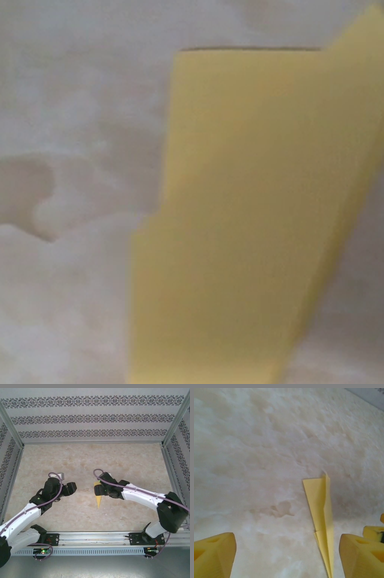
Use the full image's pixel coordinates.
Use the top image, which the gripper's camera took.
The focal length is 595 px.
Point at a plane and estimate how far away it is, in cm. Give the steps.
Location: (242, 287)
Edges: (132, 245), (304, 326)
Size in pixels = sqrt((304 - 132)^2 + (326 - 245)^2) = 190 px
Physical size: about 6.0 cm
Distance from the camera = focal length * physical size / size in pixels = 595 * 6.0 / 190 = 18.8 cm
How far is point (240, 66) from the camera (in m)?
0.189
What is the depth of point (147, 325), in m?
0.185
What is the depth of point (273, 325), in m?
0.180
